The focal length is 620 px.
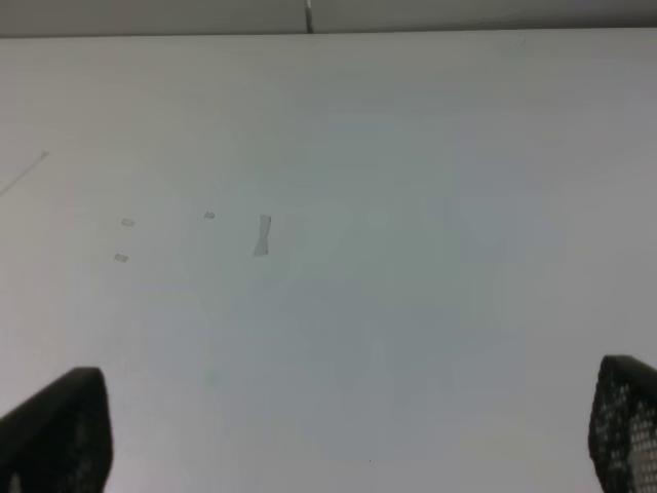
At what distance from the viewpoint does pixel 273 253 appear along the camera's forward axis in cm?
48.9

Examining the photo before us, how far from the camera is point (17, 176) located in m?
0.556

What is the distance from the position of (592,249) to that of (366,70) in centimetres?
29.3

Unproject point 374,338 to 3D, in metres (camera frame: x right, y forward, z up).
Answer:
(0.030, 0.437, -0.064)

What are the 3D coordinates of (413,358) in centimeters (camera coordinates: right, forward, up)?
(5.6, 42.6, -7.6)

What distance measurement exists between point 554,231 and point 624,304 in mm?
77

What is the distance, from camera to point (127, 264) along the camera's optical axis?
487 mm

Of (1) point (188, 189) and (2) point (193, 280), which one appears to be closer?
(2) point (193, 280)

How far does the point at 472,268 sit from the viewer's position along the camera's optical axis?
473 millimetres

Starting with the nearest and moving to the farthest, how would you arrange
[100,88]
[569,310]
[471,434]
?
1. [471,434]
2. [569,310]
3. [100,88]

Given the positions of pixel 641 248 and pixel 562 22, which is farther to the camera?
pixel 562 22

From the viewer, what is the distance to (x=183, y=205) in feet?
1.725

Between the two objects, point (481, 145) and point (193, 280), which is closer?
point (193, 280)

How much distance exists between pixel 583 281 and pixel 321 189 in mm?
219

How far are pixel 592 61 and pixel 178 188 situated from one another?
0.430 m

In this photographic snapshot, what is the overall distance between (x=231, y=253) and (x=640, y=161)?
35.6 cm

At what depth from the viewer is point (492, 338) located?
434 millimetres

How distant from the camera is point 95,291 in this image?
47.1 centimetres

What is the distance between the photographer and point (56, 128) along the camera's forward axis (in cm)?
59.6

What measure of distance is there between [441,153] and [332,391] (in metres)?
0.251

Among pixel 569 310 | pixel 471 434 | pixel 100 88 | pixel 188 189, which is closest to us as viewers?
pixel 471 434

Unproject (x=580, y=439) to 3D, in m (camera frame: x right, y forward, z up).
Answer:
(0.153, 0.386, -0.117)

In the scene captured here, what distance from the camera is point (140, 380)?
422 millimetres
